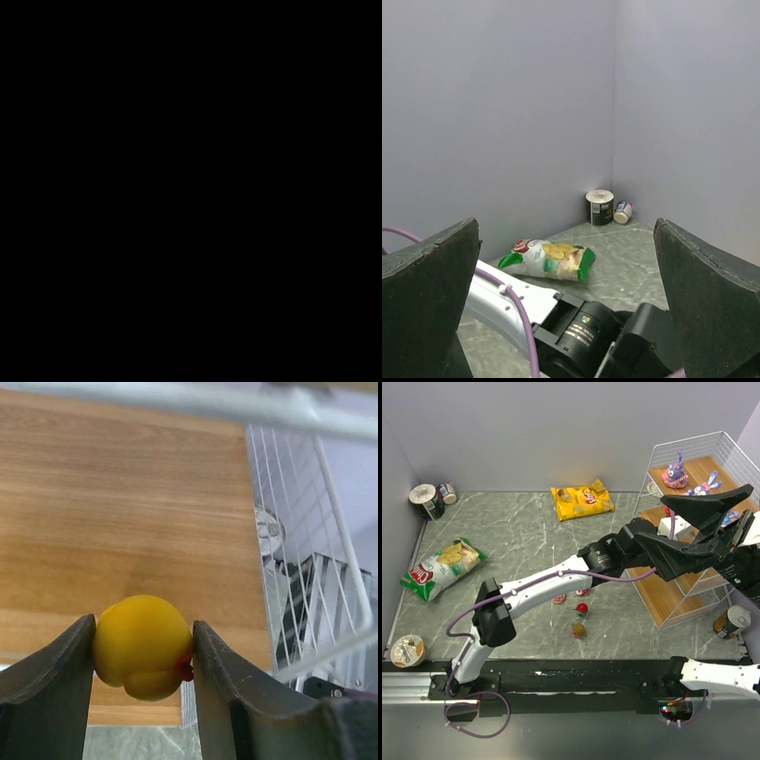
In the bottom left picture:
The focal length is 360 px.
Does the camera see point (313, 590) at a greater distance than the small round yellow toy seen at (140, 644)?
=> yes
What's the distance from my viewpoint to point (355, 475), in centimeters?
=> 43.6 centimeters.
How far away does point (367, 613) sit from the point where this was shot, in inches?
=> About 20.7 inches.
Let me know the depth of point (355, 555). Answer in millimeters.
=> Around 547 millimeters.
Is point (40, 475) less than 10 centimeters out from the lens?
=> no
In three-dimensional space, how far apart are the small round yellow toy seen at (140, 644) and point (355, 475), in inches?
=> Somewhere around 15.6 inches.
